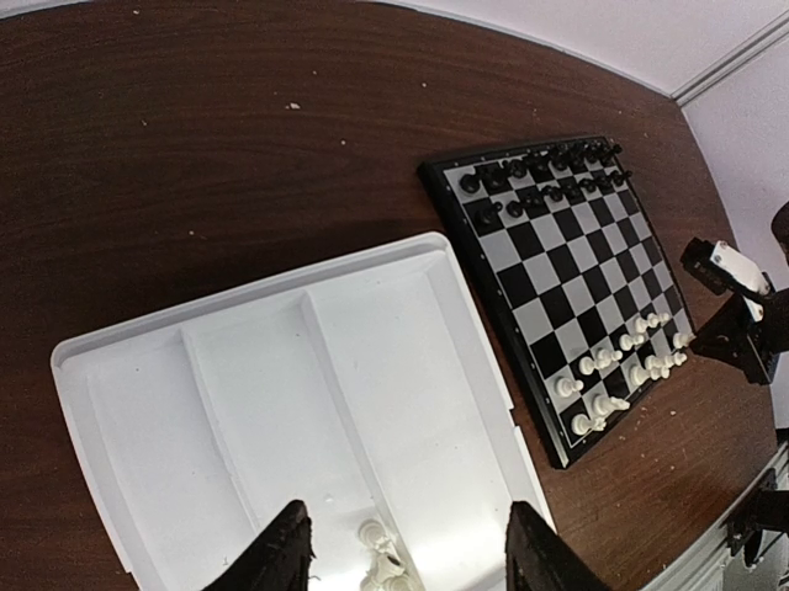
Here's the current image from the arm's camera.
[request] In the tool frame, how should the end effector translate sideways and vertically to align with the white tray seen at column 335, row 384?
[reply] Left by 48 mm, then down by 67 mm
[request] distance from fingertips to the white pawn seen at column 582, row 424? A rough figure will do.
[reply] Around 267 mm
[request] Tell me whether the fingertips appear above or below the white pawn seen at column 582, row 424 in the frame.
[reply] Below
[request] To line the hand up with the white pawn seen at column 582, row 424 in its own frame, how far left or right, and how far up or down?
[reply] Right by 143 mm, then down by 130 mm
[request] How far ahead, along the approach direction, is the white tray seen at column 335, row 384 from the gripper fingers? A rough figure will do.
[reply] Around 156 mm
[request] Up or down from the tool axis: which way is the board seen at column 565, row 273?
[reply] Down
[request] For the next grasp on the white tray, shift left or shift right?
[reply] Left
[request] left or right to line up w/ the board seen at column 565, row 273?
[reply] Right
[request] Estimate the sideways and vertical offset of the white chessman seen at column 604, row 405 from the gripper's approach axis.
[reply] Right by 168 mm, then down by 124 mm
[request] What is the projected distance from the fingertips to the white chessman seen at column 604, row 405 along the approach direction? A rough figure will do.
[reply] Around 199 mm
